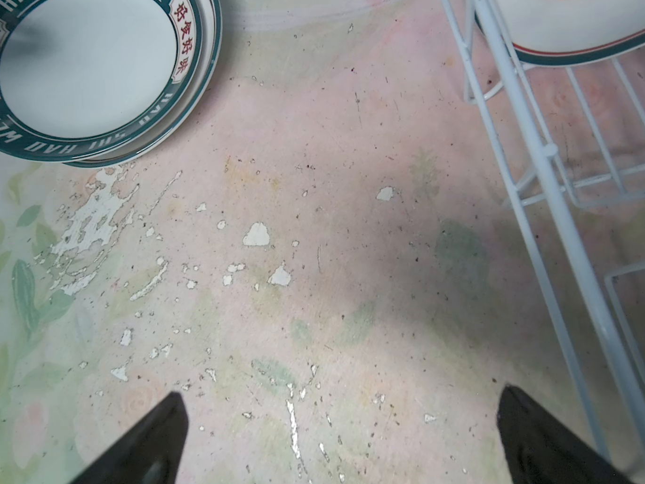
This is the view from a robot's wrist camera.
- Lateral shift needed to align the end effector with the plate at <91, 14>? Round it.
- left 0.22 m
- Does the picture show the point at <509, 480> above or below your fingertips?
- below
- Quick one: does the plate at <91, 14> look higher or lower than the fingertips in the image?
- higher
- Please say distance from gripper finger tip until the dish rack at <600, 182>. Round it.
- 0.21 m
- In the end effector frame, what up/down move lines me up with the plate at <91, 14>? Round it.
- up 0.12 m
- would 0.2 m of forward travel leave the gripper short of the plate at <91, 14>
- yes
